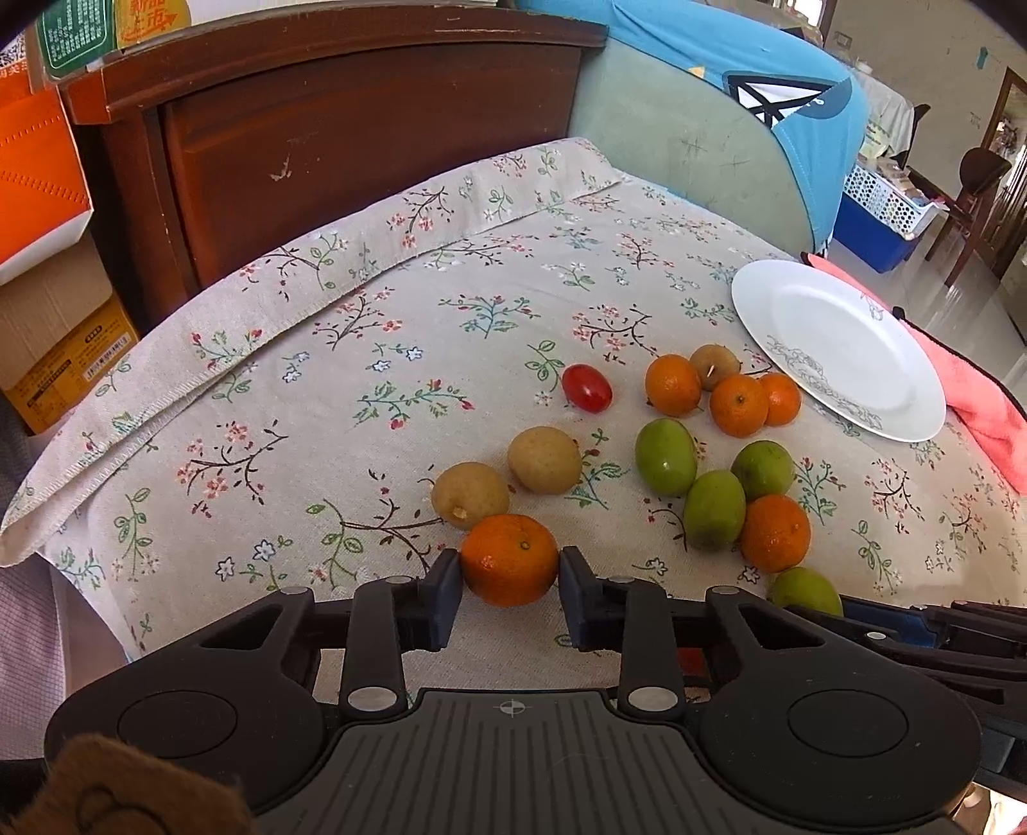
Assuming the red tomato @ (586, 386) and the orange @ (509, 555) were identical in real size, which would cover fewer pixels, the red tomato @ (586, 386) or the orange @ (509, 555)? the red tomato
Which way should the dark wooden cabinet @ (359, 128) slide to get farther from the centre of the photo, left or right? left
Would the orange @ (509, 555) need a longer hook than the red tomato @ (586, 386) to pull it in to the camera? no
